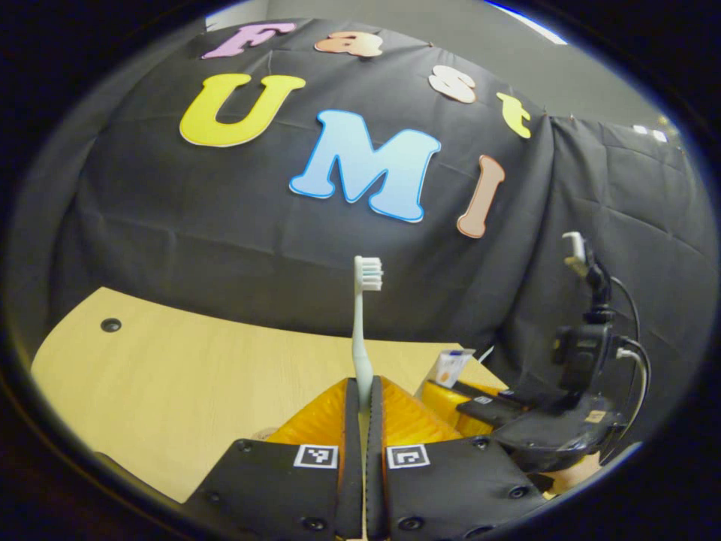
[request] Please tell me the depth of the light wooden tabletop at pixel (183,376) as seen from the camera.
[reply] 12.9 inches.
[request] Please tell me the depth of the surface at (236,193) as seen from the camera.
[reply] 22.2 inches.
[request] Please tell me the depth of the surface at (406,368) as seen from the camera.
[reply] 24.1 inches.
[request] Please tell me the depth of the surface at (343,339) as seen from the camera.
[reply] 26.8 inches.
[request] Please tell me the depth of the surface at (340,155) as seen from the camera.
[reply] 23.7 inches.
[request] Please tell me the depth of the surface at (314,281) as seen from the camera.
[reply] 27.5 inches.
